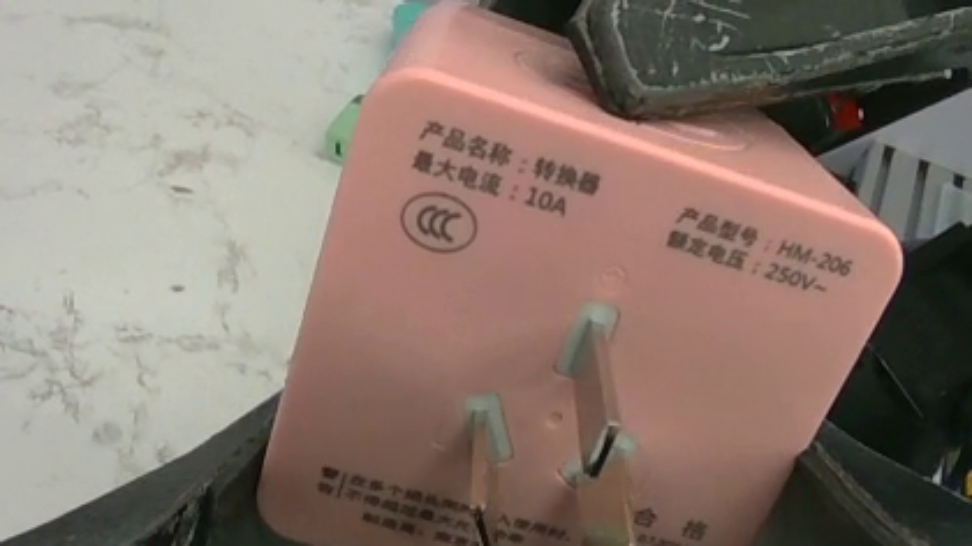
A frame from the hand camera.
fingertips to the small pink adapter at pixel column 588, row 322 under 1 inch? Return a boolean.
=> false
